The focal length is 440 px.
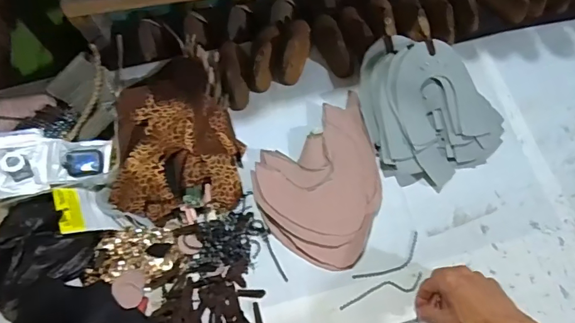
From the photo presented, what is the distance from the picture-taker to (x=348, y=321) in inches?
25.04

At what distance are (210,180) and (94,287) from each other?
21.3 centimetres

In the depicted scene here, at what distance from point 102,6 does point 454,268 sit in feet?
2.243

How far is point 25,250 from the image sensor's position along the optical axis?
0.612 metres

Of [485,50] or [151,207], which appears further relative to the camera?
[485,50]

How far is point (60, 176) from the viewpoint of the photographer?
0.687 m

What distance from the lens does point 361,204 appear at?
0.679 meters

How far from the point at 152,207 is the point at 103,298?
0.137 meters

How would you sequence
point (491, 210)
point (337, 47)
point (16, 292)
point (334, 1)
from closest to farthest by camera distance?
point (16, 292) → point (491, 210) → point (337, 47) → point (334, 1)

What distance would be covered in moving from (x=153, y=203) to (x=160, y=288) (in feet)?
0.398

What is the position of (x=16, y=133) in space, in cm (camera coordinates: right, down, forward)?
(-40.2, -4.3, 69.0)

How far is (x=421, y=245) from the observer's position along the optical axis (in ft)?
2.191

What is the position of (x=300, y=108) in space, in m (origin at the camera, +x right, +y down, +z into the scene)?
(0.024, -0.094, 0.778)

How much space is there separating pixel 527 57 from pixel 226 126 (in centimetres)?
55.4

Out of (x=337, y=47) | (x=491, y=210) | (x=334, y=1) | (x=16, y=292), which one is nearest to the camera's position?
(x=16, y=292)

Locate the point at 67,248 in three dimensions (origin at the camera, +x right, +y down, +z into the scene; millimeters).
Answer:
(-294, 116, 628)

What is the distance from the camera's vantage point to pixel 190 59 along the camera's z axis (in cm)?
81.3

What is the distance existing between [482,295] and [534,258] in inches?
7.36

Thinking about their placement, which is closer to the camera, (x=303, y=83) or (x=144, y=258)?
(x=144, y=258)

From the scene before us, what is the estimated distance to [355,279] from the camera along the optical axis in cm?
65.3

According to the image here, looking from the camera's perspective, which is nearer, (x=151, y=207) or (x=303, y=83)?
(x=151, y=207)

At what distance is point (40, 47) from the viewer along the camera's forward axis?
1.069m

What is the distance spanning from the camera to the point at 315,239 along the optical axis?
67.3cm
